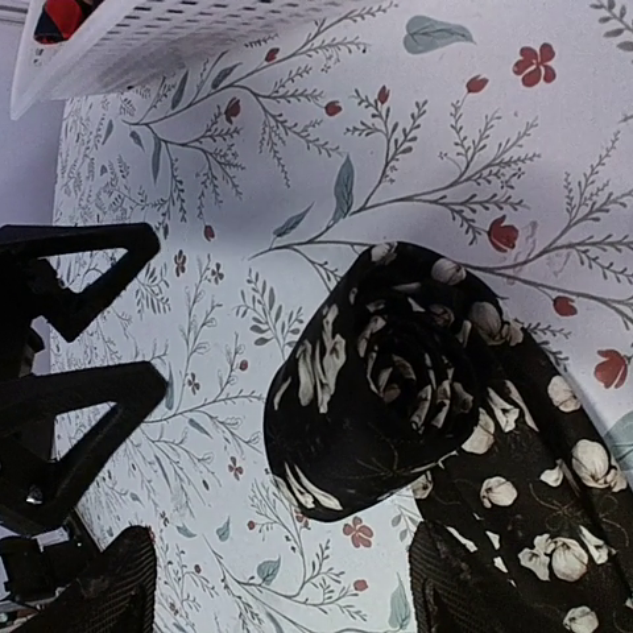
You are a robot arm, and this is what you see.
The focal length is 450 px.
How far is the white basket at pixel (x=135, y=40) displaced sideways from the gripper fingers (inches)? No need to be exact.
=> 3 in to the left.
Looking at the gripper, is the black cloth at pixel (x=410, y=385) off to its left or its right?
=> Right.
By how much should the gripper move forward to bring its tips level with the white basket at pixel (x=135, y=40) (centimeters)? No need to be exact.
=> 15 cm.
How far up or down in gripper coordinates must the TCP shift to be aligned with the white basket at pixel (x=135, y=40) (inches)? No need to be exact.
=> 5 in up.
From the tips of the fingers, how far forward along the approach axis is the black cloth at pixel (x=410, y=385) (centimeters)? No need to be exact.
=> 5 cm.
